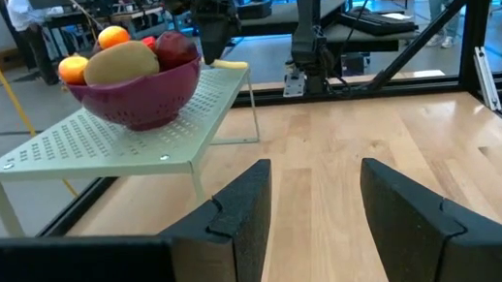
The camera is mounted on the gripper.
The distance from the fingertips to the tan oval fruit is 0.264 m.
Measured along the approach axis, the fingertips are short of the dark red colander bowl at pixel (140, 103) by 0.204 m.
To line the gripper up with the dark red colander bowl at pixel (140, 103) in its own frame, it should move 0.158 m left and 0.042 m down.
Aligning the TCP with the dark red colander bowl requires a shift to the left.
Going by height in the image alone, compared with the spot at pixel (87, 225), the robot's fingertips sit higher.
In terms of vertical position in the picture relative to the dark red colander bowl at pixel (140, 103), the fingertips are further down.
